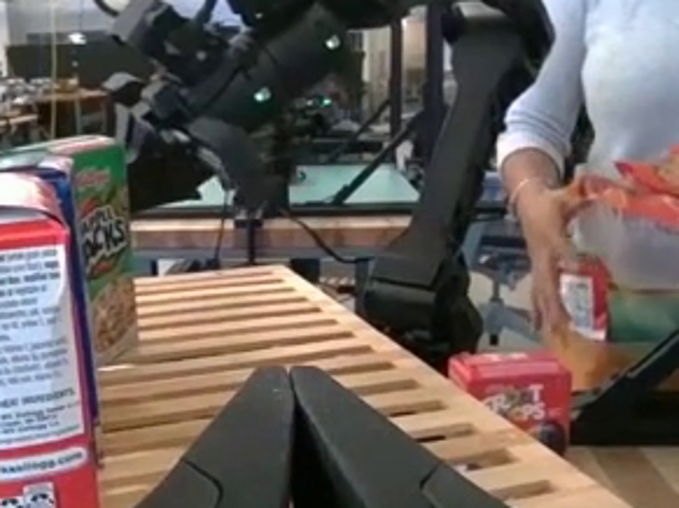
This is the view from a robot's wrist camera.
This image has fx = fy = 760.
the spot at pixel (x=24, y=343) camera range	7in.
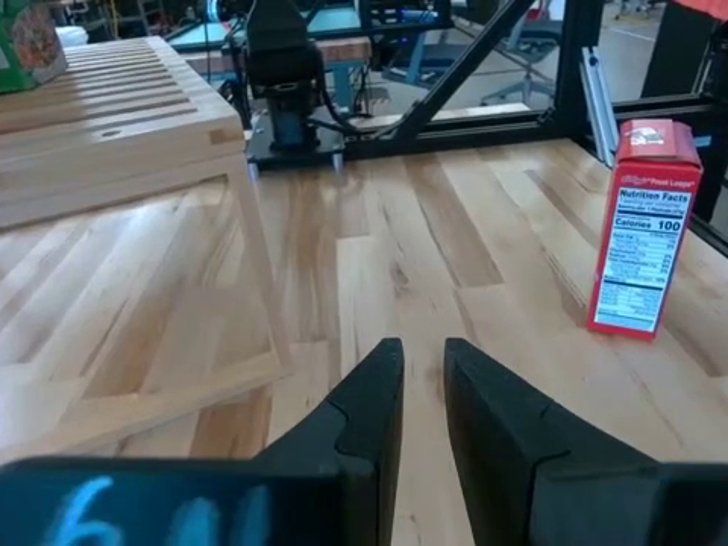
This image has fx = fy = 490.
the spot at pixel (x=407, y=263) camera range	17in.
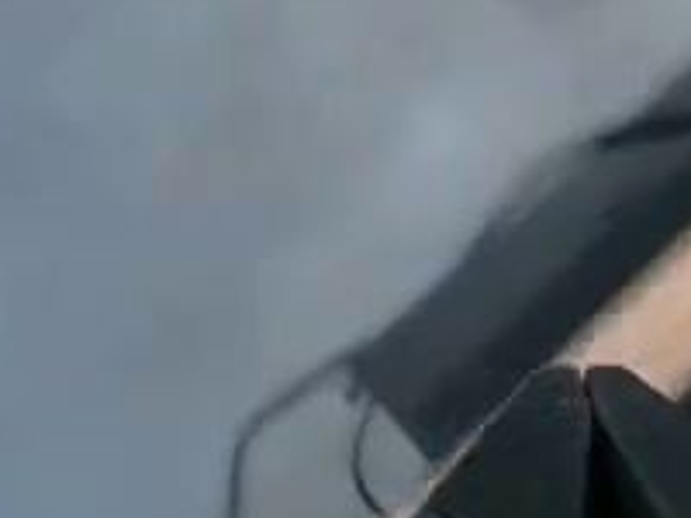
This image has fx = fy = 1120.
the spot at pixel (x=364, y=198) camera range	50in.
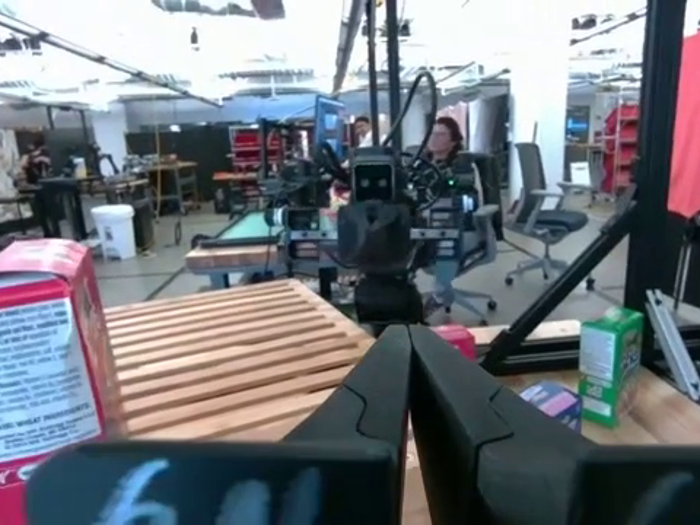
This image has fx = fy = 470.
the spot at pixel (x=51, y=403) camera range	7in.
